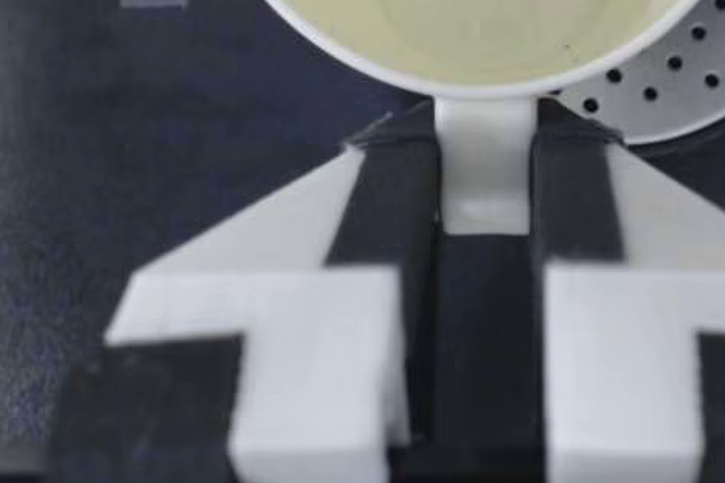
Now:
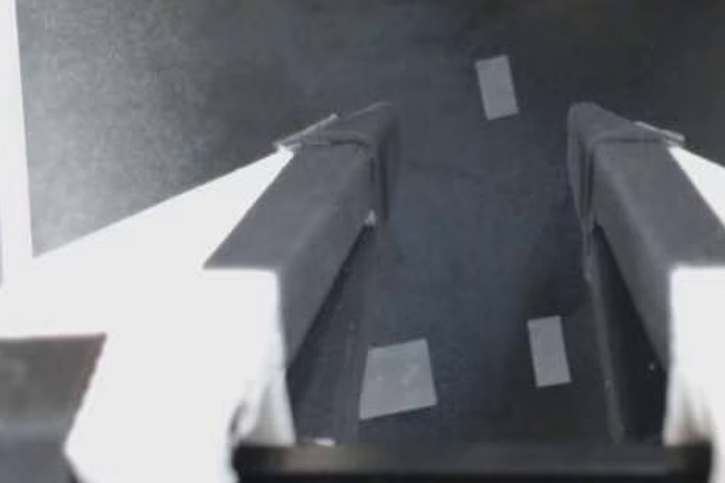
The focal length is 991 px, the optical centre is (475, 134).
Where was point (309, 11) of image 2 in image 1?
[117, 167]
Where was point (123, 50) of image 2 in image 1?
out of view
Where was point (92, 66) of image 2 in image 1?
out of view
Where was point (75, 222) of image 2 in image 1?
out of view
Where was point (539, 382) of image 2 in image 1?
out of view
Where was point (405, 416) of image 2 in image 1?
out of view
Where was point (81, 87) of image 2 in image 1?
out of view
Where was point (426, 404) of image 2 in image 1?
out of view
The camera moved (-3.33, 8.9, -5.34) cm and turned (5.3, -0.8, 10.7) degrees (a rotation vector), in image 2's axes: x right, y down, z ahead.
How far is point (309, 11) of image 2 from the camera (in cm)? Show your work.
Match in image 1: (117, 167)
Lens distortion: small
With the camera's turn undone = (117, 167) rotated by (-5.3, 0.8, -10.7) degrees = (150, 324)
Disparity in y = 324 − 11 = 313 px
Pixels from centre = 324 − 134 = 190 px
Depth = (focal length × move down − pixels from centre × move ahead) ÷ disparity = (991 × 8.9 − 190 × (-5.34)) ÷ 313 = (8819.9 − (-1014.6)) ÷ 313 = 9834.5 ÷ 313 = 31.4 cm
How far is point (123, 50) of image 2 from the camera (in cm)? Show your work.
Match in image 1: out of view, so can't triangulate
Estimated depth ≈ 31.7 cm
